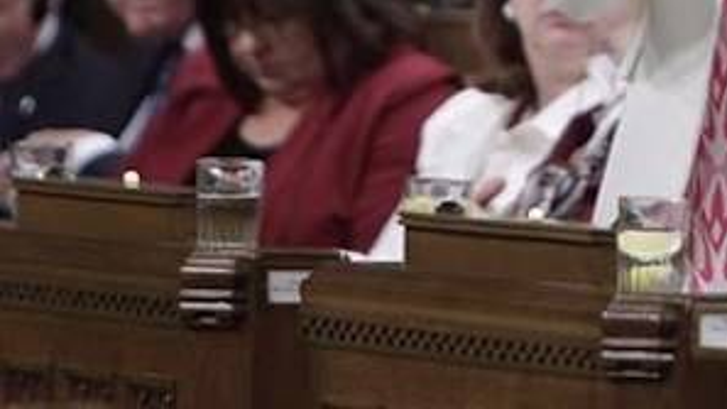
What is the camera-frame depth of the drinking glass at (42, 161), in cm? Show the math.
Opposite edges: (10, 160), (70, 158)
True span across the line of sight ≈ 9.3 cm
Apparent span = √((70 − 10)² + (160 − 158)²) = 60 px
Focal length ≈ 7360 px
Depth = focal length × true span / apparent span = 7360 × 9.3 / 60 = 1140.8 cm
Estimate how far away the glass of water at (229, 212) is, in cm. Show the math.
Opposite edges: (229, 157), (229, 255)
True span across the line of sight ≈ 13.2 cm
Apparent span = 255 − 157 = 98 px
Depth = focal length × true span / apparent span = 7360 × 13.2 / 98 = 991.3 cm
